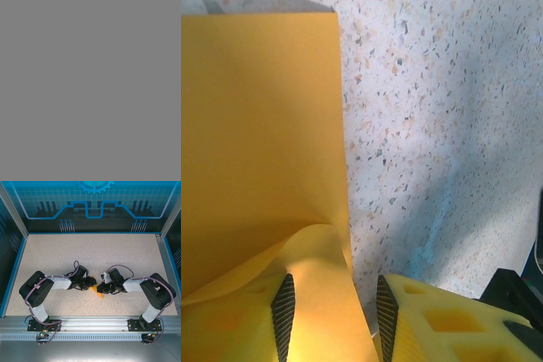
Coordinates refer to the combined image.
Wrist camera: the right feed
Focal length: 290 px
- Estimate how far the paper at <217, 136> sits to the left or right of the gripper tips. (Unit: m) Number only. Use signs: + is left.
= 0.026
